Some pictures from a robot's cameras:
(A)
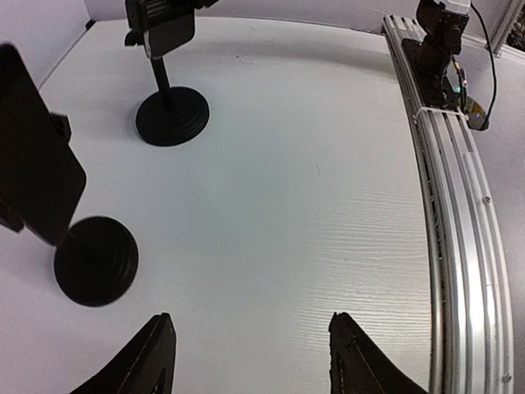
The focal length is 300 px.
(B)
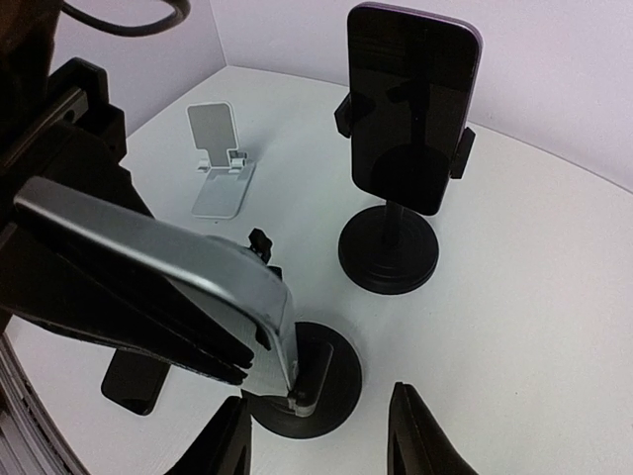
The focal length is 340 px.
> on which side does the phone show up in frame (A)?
left
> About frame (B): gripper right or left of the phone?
left
